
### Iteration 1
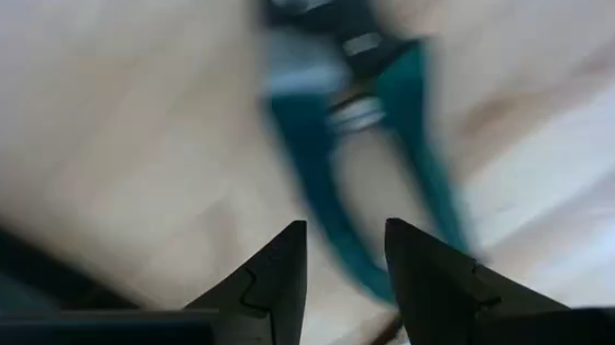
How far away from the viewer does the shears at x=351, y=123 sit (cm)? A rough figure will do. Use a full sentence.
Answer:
The shears at x=351, y=123 have a depth from the camera of 11 centimeters.
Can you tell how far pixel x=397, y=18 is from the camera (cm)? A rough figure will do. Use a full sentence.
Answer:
Seen from the camera, pixel x=397, y=18 lies at a depth of 10 centimeters.
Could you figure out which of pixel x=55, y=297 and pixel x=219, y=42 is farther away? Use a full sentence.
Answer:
In terms of distance to the camera, between pixel x=55, y=297 and pixel x=219, y=42 the larger belongs to pixel x=55, y=297.

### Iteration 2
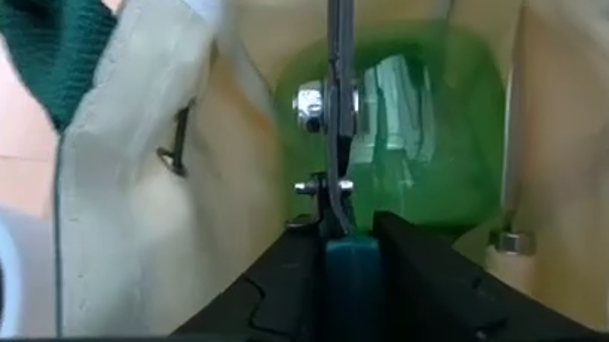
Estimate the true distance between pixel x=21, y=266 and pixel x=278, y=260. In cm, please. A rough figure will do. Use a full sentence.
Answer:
The real-world distance between pixel x=21, y=266 and pixel x=278, y=260 is approximately 13 centimeters.
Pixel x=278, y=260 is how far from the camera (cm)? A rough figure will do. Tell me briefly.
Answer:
The picture puts pixel x=278, y=260 at a depth of 8 centimeters.
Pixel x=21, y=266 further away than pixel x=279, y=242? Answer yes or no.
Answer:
yes

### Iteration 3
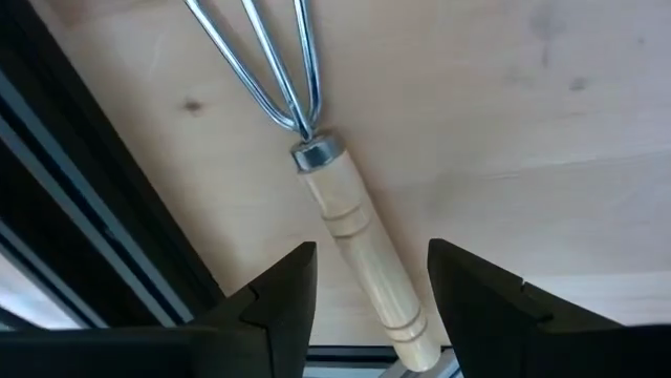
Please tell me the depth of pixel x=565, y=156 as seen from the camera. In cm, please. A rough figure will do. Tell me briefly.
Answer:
The z-distance from the camera to pixel x=565, y=156 is 9 centimeters.
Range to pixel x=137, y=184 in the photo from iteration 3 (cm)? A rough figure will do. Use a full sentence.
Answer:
Along the camera's viewing axis, pixel x=137, y=184 in the photo from iteration 3 is 12 centimeters out.
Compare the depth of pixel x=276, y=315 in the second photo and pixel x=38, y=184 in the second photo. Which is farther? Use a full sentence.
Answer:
Comparing pixel x=276, y=315 in the second photo with pixel x=38, y=184 in the second photo, the object at greater depth is pixel x=38, y=184 in the second photo.
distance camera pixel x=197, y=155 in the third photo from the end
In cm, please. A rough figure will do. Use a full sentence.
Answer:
By my estimate, pixel x=197, y=155 in the third photo from the end is 12 centimeters from the camera.
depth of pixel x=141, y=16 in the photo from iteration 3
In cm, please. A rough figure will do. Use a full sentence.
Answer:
Pixel x=141, y=16 in the photo from iteration 3 has a depth from the camera of 10 centimeters.
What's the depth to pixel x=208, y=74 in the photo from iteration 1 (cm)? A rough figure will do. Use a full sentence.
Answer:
Measured from the camera, pixel x=208, y=74 in the photo from iteration 1 is 11 centimeters away.
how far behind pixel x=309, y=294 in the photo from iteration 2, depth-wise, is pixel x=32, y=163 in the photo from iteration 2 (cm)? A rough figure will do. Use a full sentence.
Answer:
From the viewpoint, pixel x=32, y=163 in the photo from iteration 2 is farther than pixel x=309, y=294 in the photo from iteration 2 by approximately 19 centimeters.
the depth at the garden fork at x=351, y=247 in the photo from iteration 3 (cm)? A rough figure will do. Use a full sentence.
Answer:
Looking through the camera, the garden fork at x=351, y=247 in the photo from iteration 3 is about 11 centimeters away.
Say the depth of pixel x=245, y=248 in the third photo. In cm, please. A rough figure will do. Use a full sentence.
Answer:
The depth of pixel x=245, y=248 in the third photo is 14 centimeters.
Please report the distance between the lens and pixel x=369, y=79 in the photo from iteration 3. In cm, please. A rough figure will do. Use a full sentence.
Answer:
Pixel x=369, y=79 in the photo from iteration 3 sits 9 centimeters from the camera.
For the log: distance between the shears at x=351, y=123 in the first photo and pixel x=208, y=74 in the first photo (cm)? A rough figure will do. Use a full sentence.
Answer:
The shears at x=351, y=123 in the first photo and pixel x=208, y=74 in the first photo sit about 5 centimeters from each other.
